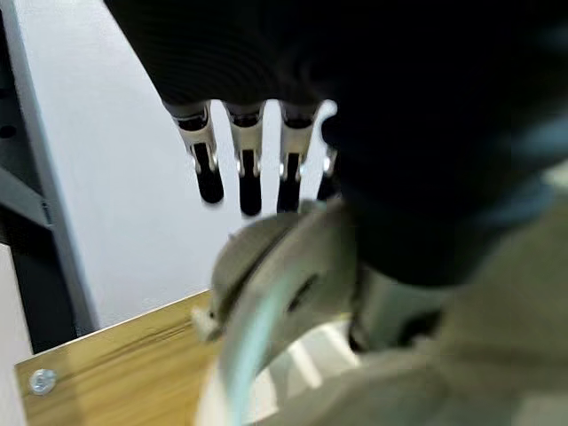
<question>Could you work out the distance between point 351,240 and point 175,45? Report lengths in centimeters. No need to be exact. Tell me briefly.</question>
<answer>The segment joining point 351,240 and point 175,45 has a length of 6 cm.</answer>
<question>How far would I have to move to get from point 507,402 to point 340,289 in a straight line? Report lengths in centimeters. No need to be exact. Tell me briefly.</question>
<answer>Measured in 3D, the distance from point 507,402 to point 340,289 is 7 cm.</answer>
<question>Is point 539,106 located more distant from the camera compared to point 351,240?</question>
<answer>No.</answer>
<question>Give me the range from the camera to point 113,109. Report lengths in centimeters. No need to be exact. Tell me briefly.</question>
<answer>The distance between the lens and point 113,109 is 17 cm.</answer>
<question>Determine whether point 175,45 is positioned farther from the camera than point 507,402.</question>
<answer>No.</answer>
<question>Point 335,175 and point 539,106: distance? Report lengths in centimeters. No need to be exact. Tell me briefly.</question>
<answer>From point 335,175 to point 539,106 it is 4 cm.</answer>
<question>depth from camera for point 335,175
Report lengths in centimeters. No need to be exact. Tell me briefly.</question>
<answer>The distance between the lens and point 335,175 is 7 cm.</answer>
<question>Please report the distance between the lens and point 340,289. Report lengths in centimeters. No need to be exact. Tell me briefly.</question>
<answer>From the lens, point 340,289 is about 8 cm away.</answer>
